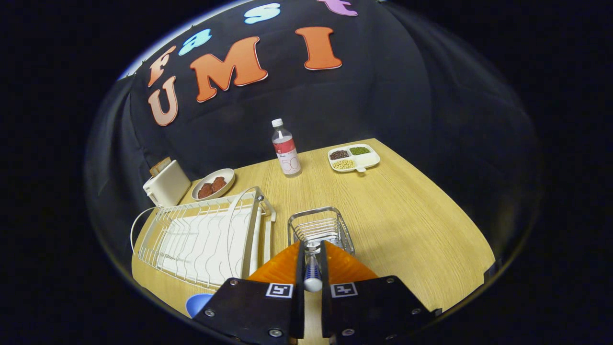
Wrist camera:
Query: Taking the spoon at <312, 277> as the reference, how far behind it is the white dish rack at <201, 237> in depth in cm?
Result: 19.7 cm.
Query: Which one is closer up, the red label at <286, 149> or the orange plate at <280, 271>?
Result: The orange plate.
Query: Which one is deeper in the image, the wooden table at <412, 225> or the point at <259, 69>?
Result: The point at <259, 69>.
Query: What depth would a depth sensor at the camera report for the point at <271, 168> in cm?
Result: 51.8 cm.
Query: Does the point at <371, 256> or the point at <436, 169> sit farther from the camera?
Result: The point at <436, 169>.
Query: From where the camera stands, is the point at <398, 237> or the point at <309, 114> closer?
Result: The point at <398, 237>.
